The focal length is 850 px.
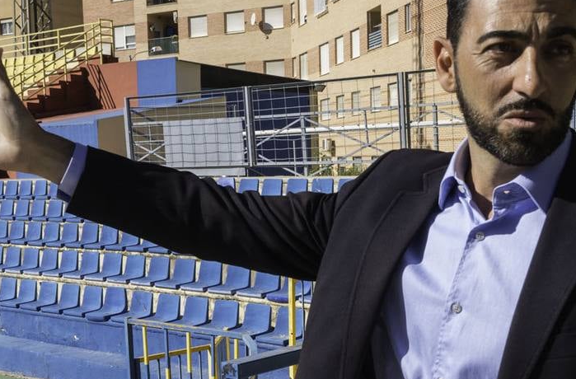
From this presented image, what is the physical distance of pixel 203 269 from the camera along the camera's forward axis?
31.3 ft

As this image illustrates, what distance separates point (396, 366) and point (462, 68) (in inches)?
22.5

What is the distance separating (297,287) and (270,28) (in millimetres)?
35816

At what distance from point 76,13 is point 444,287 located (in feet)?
170

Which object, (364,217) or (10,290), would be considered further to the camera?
(10,290)

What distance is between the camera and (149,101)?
63.9ft

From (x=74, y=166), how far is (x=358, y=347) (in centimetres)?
68

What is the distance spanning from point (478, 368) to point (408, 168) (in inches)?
20.5

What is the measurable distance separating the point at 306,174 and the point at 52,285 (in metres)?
3.49

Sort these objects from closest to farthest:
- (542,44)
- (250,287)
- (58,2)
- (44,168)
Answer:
(542,44) → (44,168) → (250,287) → (58,2)

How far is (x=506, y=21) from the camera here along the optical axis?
4.89 feet

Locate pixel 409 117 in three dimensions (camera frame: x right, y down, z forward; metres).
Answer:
(1.47, -0.87, 10.34)

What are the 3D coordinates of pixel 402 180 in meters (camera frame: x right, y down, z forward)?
(0.24, -0.02, 1.78)

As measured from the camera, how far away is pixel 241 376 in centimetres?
253

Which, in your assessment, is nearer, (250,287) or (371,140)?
(250,287)

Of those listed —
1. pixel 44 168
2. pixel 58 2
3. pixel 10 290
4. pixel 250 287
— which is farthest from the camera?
pixel 58 2

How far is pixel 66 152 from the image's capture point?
175 cm

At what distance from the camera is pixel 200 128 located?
13.1 m

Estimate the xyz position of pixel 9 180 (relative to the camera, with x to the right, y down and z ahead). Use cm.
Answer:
(-505, -15, 1589)

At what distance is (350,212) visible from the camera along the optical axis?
1774 millimetres

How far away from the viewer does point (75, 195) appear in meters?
1.75

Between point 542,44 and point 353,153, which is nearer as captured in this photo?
point 542,44

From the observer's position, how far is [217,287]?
917cm
